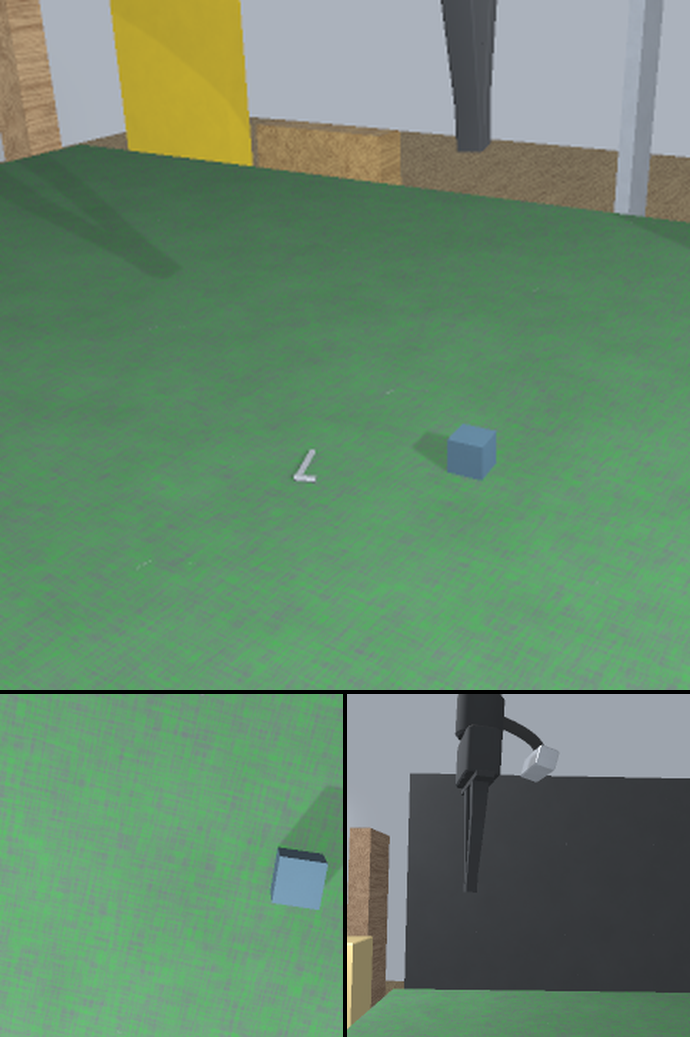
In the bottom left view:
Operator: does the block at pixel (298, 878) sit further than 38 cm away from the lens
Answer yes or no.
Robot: No.
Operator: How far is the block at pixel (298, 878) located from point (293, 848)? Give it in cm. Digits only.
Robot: 2.3
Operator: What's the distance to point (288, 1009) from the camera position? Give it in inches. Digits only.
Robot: 13.4
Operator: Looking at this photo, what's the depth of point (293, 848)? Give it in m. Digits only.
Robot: 0.322
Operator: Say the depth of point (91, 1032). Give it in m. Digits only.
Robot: 0.351
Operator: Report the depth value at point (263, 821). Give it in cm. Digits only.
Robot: 32.1
